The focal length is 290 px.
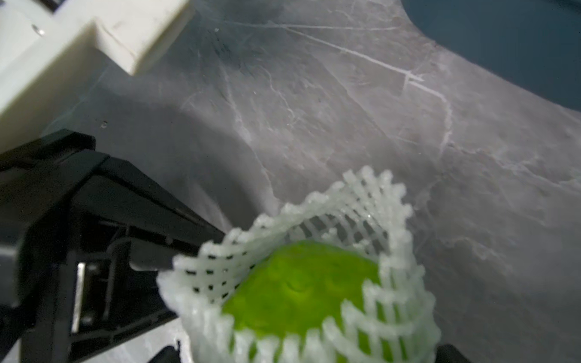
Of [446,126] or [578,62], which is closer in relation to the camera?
[578,62]

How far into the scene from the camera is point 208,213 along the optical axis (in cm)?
16.6

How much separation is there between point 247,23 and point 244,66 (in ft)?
0.094

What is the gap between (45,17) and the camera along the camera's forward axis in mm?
78

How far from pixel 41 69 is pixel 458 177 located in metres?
0.161

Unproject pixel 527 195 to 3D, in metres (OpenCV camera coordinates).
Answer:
(0.110, 0.006, 0.130)

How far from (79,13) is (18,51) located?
0.019 metres

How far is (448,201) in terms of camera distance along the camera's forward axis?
0.138m

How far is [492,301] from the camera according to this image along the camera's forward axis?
0.406 feet

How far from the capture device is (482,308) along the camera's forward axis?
12.4cm

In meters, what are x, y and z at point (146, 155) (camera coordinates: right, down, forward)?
(-0.090, -0.015, 0.186)

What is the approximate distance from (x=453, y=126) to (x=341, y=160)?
5.8 centimetres

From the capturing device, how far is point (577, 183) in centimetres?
12.7

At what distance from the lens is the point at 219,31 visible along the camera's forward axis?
195mm

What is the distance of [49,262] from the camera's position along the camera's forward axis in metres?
0.085

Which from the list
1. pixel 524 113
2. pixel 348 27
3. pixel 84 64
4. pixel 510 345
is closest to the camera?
pixel 84 64

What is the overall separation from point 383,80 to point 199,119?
0.363 ft

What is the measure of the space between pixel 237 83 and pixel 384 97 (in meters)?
0.088

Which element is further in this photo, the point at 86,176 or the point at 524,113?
the point at 524,113

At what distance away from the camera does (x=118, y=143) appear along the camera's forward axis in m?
0.194

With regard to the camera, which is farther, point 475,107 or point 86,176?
point 475,107

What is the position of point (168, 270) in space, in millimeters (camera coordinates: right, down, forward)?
(-49, 33, 115)

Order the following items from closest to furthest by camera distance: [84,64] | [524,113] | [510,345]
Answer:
[84,64]
[510,345]
[524,113]
